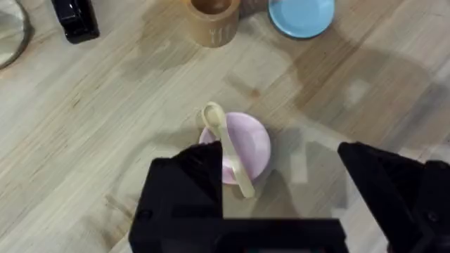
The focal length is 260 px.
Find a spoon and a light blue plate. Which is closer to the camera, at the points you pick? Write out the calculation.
Spoon: at (213, 113), depth ≈ 28.2 cm
Light blue plate: at (302, 17), depth ≈ 31.4 cm
Depths: 28.2 < 31.4
Closer: spoon
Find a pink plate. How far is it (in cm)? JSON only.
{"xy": [249, 135], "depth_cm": 29.0}
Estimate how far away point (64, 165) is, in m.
0.28
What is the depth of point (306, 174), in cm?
29.1
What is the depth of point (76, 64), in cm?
30.1
